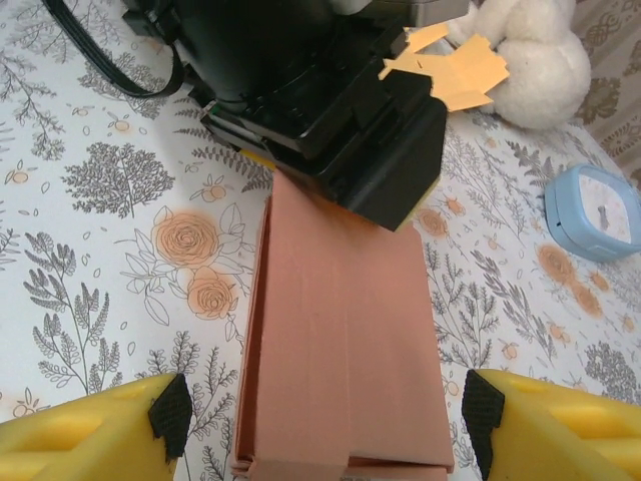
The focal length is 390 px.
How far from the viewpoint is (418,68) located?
45.4cm

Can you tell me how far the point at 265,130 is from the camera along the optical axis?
0.134m

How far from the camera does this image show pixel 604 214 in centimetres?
39.3

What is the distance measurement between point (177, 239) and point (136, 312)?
0.051 meters

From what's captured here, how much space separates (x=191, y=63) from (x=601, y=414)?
0.151m

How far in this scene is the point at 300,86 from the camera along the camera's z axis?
13.5cm

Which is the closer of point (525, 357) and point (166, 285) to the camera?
point (166, 285)

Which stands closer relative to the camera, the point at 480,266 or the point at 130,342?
the point at 130,342

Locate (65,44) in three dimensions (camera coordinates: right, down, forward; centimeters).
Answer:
(-19.2, -14.6, 28.8)

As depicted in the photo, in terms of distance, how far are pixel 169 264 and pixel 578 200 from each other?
1.213 ft

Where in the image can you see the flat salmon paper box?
(341, 331)

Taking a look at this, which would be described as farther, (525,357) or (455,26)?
(455,26)

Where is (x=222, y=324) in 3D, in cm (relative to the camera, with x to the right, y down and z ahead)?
(-5.9, 4.9, 22.9)

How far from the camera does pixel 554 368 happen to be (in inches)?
12.20

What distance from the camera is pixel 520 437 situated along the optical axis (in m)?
0.070

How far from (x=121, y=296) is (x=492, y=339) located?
26.1 cm

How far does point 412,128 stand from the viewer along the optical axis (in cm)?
14.8

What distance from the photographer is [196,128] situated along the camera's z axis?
0.969ft
